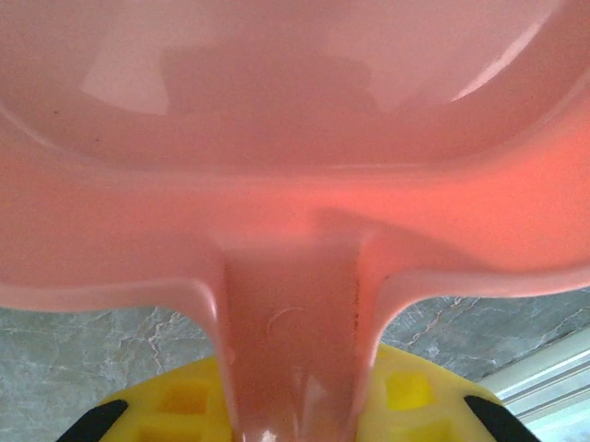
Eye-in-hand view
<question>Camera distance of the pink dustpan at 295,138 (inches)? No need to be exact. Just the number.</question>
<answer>3</answer>
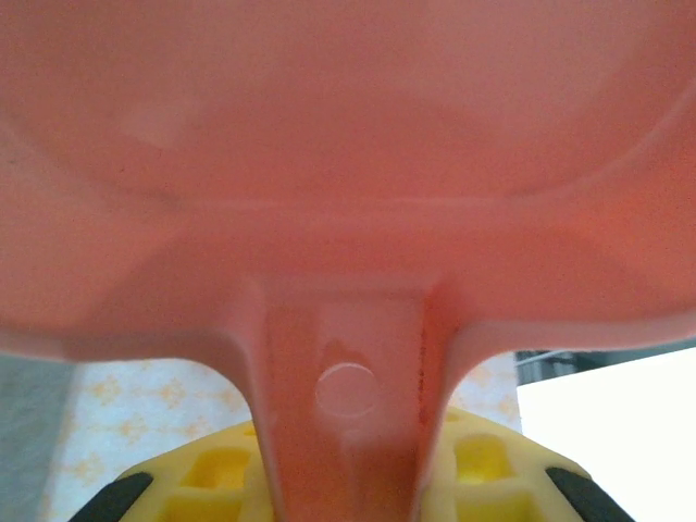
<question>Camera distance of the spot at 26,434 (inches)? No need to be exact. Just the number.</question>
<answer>24</answer>
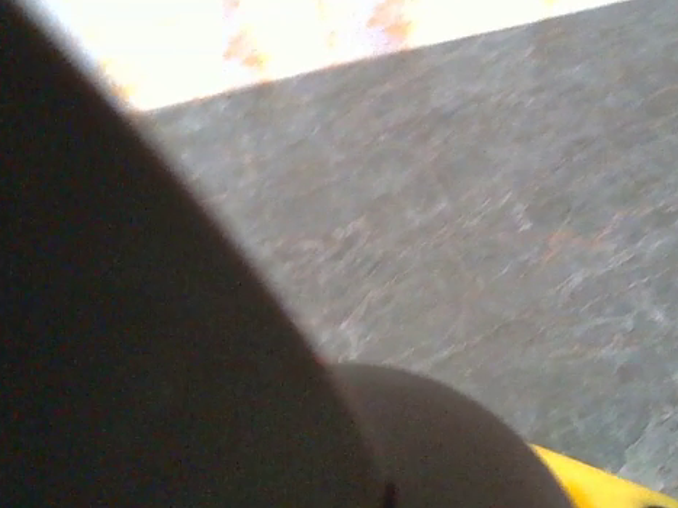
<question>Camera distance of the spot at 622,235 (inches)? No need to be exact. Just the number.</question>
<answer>14</answer>
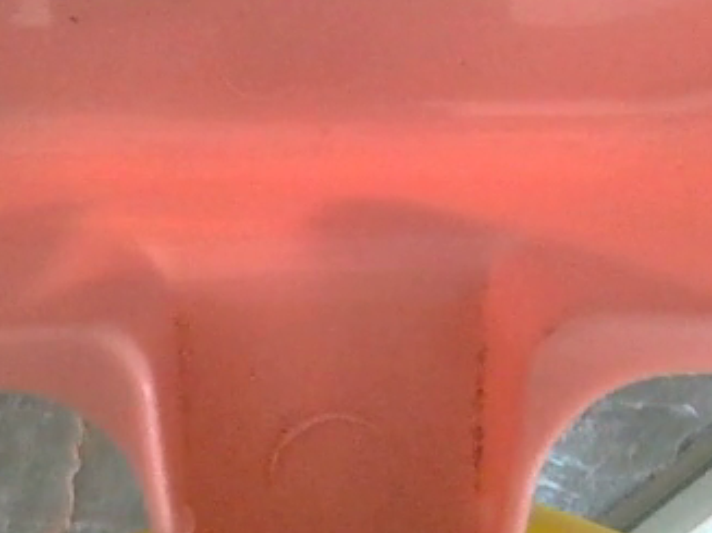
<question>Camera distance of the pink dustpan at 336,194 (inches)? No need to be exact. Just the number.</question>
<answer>3</answer>
